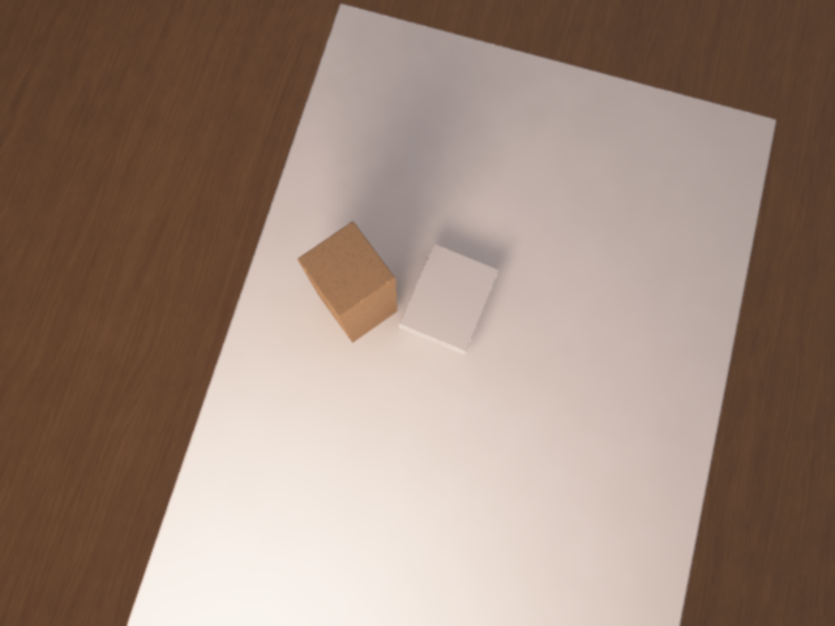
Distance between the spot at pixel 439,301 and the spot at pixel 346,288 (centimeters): 15.0 centimeters
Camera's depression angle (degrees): 79°
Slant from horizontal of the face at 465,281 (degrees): 0°
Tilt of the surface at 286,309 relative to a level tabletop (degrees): 0°
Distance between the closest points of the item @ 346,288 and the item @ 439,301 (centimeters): 0.8 centimeters
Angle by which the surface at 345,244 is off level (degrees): 0°
